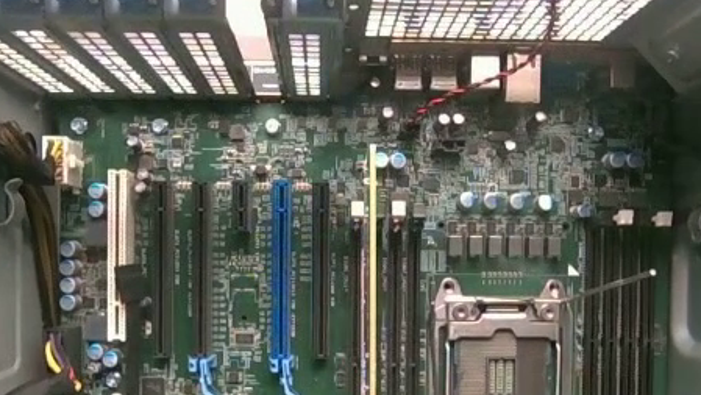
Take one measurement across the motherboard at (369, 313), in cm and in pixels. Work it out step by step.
Actual size ≈ 31.6 cm
Endpoints: (69, 321), (667, 306)
Apparent size = √((667 - 69)² + (321 - 306)²) = 598 px
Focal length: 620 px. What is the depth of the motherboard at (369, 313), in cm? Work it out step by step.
Depth = focal length × actual size / apparent size = 620 × 31.6 / 598 = 32.8 cm
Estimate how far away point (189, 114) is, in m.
0.32
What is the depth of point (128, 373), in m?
0.31
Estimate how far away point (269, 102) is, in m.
0.32
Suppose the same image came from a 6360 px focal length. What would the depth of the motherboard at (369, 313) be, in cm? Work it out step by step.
Depth = focal length × actual size / apparent size = 6360 × 31.6 / 598 = 336.1 cm
